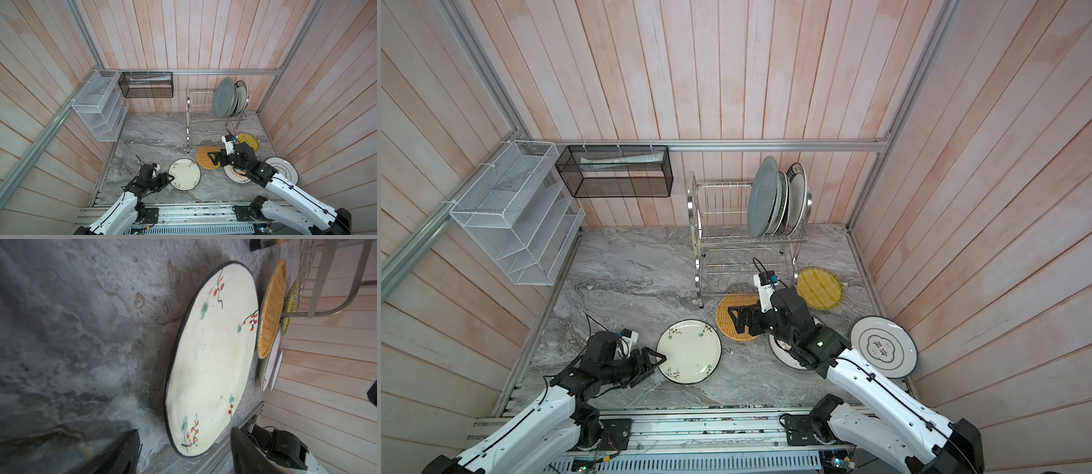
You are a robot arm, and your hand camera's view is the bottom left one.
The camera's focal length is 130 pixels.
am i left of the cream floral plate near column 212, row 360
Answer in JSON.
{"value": true}
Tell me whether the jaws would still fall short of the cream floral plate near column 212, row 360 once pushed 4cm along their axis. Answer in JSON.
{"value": true}
